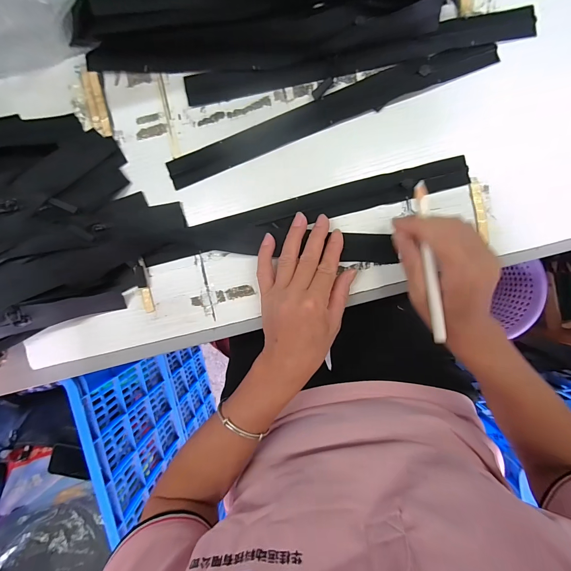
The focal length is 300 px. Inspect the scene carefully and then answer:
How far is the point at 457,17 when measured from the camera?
0.995 feet

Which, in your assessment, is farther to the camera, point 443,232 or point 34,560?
point 34,560

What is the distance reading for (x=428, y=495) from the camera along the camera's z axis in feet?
0.81

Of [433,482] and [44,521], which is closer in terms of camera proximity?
[433,482]

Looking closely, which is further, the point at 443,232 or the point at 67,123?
the point at 67,123

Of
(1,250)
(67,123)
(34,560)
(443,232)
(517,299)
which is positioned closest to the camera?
(443,232)

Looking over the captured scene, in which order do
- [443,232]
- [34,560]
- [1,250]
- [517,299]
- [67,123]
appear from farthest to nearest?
[517,299] > [34,560] > [67,123] > [1,250] > [443,232]

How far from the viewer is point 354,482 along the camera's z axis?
0.27 meters

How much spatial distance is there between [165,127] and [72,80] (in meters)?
0.11

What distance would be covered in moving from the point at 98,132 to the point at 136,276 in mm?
156

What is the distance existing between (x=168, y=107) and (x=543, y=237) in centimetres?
50.0

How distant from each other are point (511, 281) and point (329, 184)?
750 millimetres

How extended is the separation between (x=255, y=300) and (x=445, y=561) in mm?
254

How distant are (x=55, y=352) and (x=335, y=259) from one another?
332 millimetres

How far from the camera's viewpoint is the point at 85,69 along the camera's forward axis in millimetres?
322

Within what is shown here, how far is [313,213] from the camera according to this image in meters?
0.32

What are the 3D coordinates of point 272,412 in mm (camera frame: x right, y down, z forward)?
(-13, 127, 305)

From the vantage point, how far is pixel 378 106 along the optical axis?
312 millimetres

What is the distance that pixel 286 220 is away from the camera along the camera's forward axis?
31.8 cm

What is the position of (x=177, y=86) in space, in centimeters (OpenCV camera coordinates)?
(-11.5, -21.0, 32.2)

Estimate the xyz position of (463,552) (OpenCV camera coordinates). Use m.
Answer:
(0.118, 0.178, 0.203)

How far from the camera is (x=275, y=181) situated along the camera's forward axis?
1.056ft

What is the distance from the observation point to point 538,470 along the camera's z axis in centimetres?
33.0
